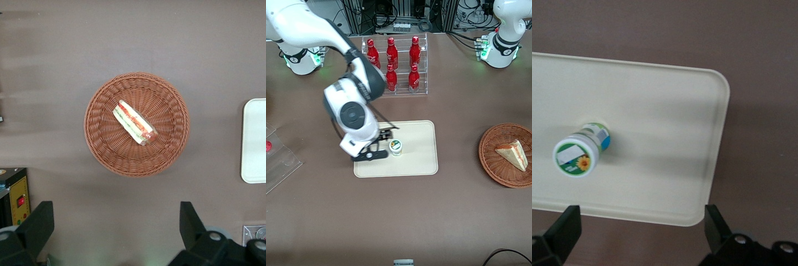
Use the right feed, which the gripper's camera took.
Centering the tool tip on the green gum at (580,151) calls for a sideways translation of 81 mm left.
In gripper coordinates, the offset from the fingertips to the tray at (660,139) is 14 mm right, 19 mm up and 192 mm forward.
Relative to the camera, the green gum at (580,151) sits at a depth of 250 mm.
